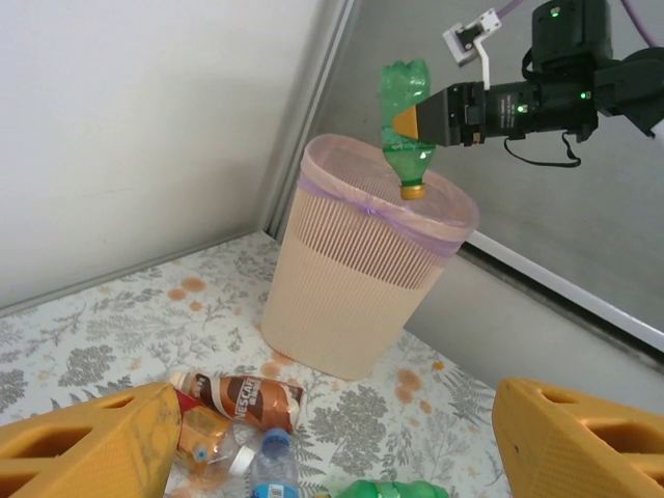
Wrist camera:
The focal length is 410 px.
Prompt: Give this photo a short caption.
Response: Robot arm sorting plastic bottles

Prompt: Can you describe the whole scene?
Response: A black robot arm holds a crushed green plastic bottle upside down above a pale bin lined with a bag. Several other plastic bottles lie on a surface with a leafy pattern, in front of light-coloured walls. The yellow-orange fingers of another gripper show at the lower left and right edges.

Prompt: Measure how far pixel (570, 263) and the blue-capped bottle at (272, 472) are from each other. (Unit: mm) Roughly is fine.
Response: 619 mm.

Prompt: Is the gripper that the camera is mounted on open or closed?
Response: Open

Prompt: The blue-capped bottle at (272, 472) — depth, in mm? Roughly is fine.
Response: 445 mm.

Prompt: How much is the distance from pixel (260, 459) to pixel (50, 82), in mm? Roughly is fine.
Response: 500 mm.

